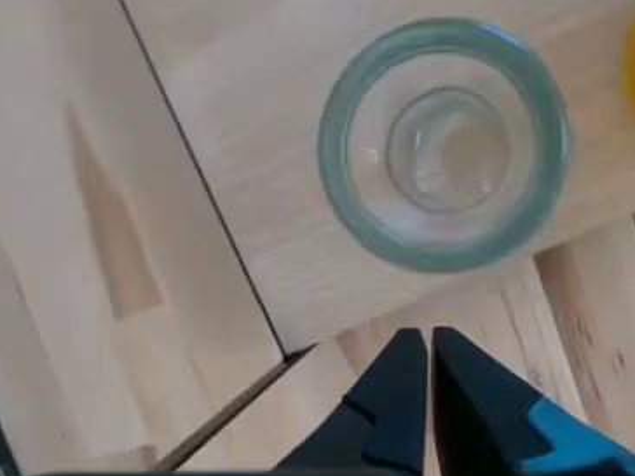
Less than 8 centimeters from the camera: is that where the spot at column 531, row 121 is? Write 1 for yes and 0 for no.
0
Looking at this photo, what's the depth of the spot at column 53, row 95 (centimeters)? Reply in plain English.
The estimated depth of the spot at column 53, row 95 from the camera is 30.6 centimeters.
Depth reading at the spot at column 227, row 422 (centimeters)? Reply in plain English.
In this image, the depth of the spot at column 227, row 422 is roughly 29.7 centimeters.
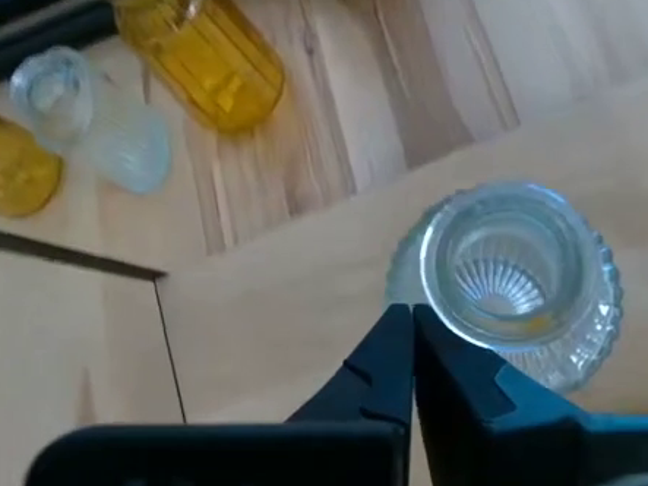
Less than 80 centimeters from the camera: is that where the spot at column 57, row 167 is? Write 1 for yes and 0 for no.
1
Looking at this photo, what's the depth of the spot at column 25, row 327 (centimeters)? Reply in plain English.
The estimated depth of the spot at column 25, row 327 from the camera is 33.0 centimeters.
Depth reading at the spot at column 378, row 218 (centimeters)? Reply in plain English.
In this image, the depth of the spot at column 378, row 218 is roughly 22.2 centimeters.
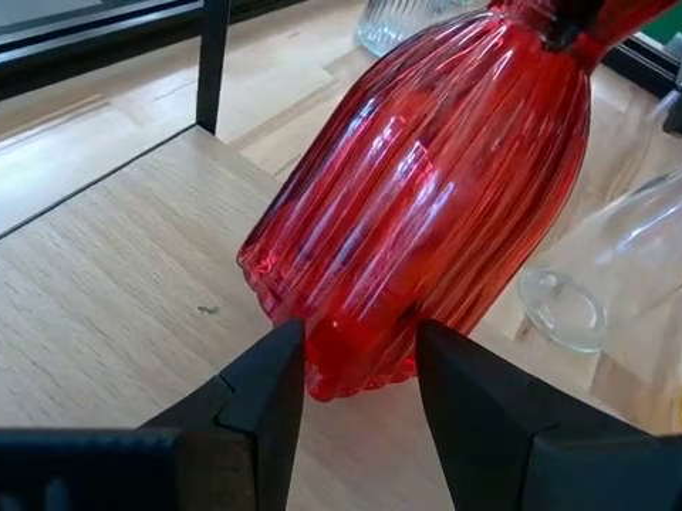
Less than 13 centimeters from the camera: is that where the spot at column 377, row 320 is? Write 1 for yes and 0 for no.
1
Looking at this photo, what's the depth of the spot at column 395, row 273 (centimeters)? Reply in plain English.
The estimated depth of the spot at column 395, row 273 from the camera is 9.9 centimeters.
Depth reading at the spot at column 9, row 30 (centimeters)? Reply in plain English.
In this image, the depth of the spot at column 9, row 30 is roughly 23.8 centimeters.
